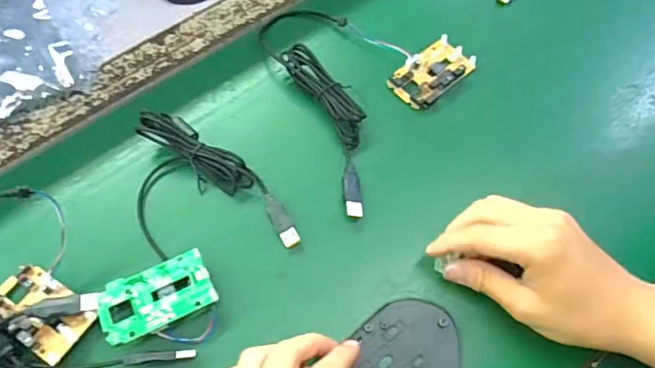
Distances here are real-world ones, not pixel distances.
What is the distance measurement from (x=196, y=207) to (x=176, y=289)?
0.248 feet

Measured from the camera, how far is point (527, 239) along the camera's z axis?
312 millimetres

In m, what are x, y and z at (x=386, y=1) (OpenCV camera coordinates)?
(0.061, -0.190, 0.517)

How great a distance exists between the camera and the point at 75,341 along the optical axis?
0.34m

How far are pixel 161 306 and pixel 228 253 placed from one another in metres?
0.06

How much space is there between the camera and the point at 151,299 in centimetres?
34.5

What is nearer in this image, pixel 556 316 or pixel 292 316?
pixel 556 316

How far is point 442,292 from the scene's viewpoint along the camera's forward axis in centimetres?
37.0

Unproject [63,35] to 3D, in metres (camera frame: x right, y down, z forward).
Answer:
(-0.253, -0.142, 0.462)

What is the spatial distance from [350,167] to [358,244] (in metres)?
0.07

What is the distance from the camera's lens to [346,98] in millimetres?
429

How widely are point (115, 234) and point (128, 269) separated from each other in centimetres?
3.2

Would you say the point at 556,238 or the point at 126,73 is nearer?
the point at 556,238

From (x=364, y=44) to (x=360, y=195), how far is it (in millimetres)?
157

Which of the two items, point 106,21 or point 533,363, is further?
point 106,21

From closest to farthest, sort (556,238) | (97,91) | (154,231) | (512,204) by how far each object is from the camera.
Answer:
(556,238) → (512,204) → (154,231) → (97,91)

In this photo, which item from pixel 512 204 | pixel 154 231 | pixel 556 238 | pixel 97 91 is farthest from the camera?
pixel 97 91

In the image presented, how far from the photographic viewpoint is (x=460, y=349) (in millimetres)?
349

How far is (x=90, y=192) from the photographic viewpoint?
1.292 feet

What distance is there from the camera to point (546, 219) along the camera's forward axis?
0.32 m

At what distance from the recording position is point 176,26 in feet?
1.62

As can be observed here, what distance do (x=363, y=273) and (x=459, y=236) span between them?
0.08 m

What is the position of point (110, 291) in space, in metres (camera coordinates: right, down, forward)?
(-0.156, 0.078, 0.346)
